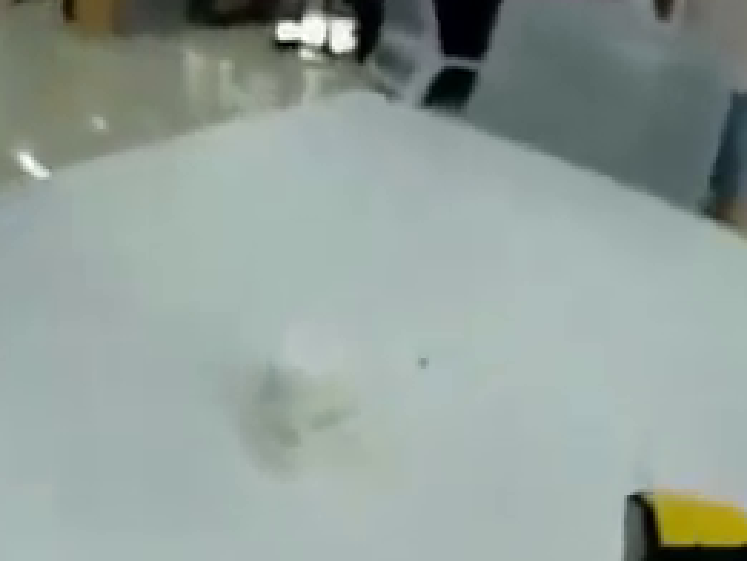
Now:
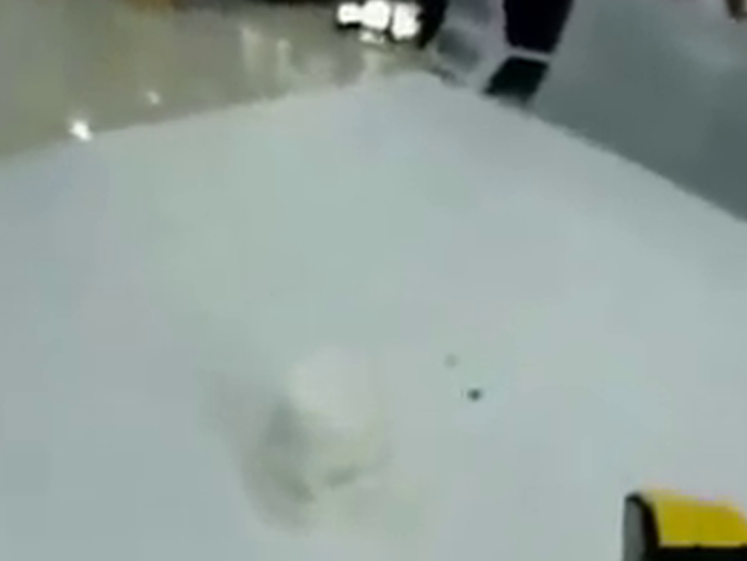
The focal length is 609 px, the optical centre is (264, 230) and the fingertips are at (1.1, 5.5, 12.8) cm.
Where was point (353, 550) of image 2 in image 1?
[340, 512]
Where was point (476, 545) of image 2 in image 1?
[453, 499]
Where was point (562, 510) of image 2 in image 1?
[533, 473]
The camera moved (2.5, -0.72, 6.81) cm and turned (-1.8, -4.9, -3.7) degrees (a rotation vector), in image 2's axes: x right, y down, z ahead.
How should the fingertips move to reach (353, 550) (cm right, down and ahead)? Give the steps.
Same point in image 1: (340, 512)
Lens distortion: too large to triangulate
Estimated depth ≈ 27.5 cm
Right of the camera ≈ 4.5 cm
Down from the camera ≈ 16.2 cm
From the fingertips = (right, down, depth) − fingertips = (4.5, 16.2, 27.5) − (1.1, 5.5, 12.8) = (3.4, 10.7, 14.7) cm
Between the fingers? no
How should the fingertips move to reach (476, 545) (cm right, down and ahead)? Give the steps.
Same point in image 1: (453, 499)
Lens distortion: too large to triangulate
Estimated depth ≈ 27.7 cm
Right of the camera ≈ 11.2 cm
Down from the camera ≈ 16.6 cm
From the fingertips = (right, down, depth) − fingertips = (11.2, 16.6, 27.7) − (1.1, 5.5, 12.8) = (10.1, 11.1, 14.9) cm
Between the fingers? no
